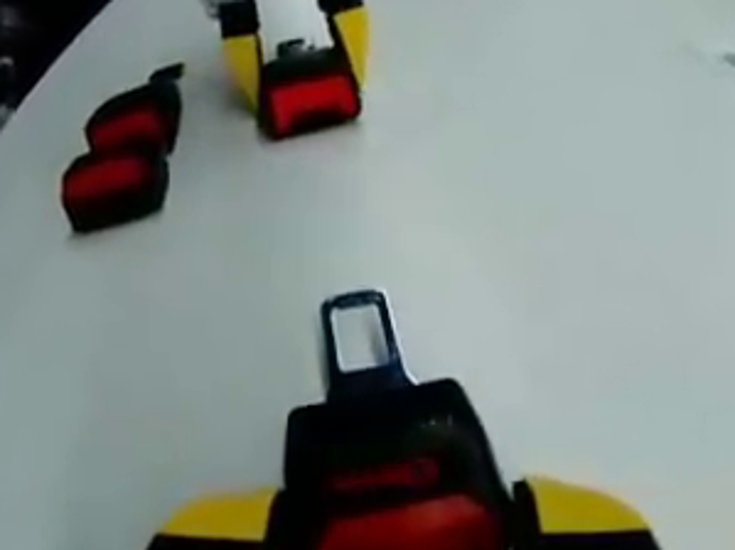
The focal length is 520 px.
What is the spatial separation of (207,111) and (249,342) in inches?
7.71

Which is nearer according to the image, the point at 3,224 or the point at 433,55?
the point at 3,224

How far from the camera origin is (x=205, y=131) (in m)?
0.289

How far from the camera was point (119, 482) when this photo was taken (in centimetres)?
13.8

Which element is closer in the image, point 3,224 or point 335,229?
point 335,229

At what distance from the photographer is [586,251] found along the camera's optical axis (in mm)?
184

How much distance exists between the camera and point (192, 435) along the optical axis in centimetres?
14.8

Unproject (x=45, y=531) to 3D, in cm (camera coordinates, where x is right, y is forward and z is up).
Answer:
(-10.1, 12.5, -8.1)

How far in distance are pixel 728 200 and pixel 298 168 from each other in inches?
8.09

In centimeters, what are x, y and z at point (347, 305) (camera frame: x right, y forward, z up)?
(-0.7, 17.4, -1.0)

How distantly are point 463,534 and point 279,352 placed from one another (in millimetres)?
89

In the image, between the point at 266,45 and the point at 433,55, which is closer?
the point at 433,55

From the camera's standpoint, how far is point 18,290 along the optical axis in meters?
0.208

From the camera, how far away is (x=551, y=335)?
0.524 ft

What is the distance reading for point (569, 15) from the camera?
382mm

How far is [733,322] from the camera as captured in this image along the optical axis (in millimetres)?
150

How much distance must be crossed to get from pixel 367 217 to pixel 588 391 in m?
0.112

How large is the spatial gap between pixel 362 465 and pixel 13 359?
0.161m

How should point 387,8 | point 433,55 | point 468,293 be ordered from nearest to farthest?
point 468,293
point 433,55
point 387,8

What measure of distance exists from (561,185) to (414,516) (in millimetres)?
162

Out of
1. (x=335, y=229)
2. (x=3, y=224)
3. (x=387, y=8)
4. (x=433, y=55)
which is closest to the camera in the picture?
(x=335, y=229)

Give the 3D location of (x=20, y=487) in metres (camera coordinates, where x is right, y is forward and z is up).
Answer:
(-0.117, 0.136, -0.072)

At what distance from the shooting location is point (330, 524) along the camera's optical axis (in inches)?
3.98
